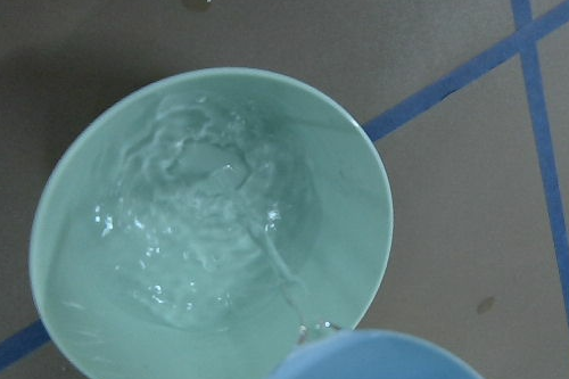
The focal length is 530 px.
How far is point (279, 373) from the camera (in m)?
0.152
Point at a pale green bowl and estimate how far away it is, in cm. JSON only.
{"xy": [203, 365], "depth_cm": 20.1}
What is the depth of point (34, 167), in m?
0.179
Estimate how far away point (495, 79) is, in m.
0.244
